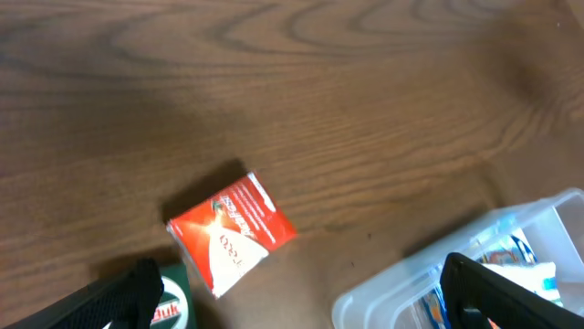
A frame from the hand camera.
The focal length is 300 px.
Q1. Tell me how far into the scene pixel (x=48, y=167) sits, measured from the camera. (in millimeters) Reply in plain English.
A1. The estimated depth of pixel (x=48, y=167) from the camera is 237mm.

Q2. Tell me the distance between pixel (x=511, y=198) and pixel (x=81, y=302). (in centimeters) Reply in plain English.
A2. The Euclidean distance from pixel (x=511, y=198) to pixel (x=81, y=302) measures 51.7cm.

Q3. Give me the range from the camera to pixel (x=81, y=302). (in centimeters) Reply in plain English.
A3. Pixel (x=81, y=302) sits 6.3cm from the camera.

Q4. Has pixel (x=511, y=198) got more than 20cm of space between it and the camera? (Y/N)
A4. Y

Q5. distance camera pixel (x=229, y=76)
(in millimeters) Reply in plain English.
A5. Pixel (x=229, y=76) appears at a camera distance of 320mm.

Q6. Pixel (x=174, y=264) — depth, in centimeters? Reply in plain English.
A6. The distance between the lens and pixel (x=174, y=264) is 25.0cm.

